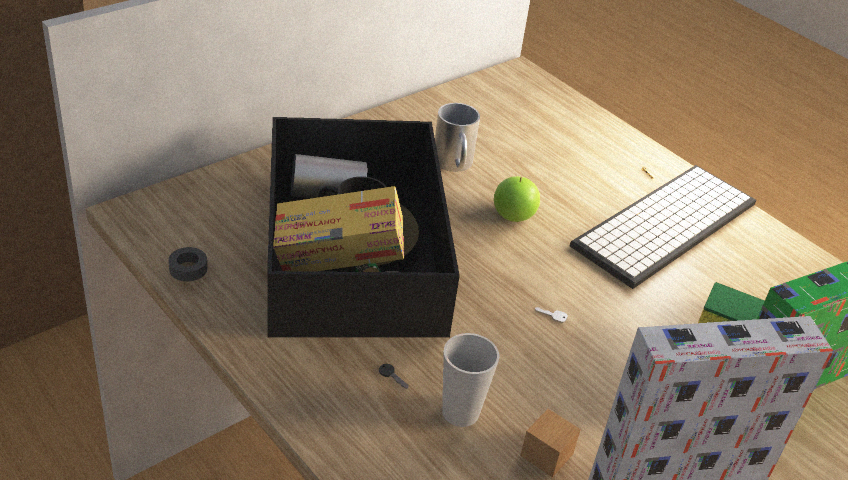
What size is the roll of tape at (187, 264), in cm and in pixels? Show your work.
Real size ~ 5.3 cm
Edges: (169, 266), (206, 262)
Size in pixels = sqrt((206 - 169)**2 + (266 - 262)**2) = 37 px
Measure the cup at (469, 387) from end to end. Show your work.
Real size ~ 12.3 cm
Edges: (469, 425), (471, 333)
Size in pixels = sqrt((471 - 469)**2 + (425 - 333)**2) = 92 px
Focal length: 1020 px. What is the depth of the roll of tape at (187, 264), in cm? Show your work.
Depth = focal length * real size / size in pixels = 1020 * 5.3 / 37 = 146.1 cm
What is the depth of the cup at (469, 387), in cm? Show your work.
Depth = focal length * real size / size in pixels = 1020 * 12.3 / 92 = 136.4 cm
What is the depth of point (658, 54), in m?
3.713
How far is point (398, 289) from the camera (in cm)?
139.4
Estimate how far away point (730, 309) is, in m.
1.510
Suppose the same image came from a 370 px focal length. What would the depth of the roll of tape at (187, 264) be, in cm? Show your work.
Depth = focal length * real size / size in pixels = 370 * 5.3 / 37 = 53.0 cm
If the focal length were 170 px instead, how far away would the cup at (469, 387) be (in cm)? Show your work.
Depth = focal length * real size / size in pixels = 170 * 12.3 / 92 = 22.7 cm
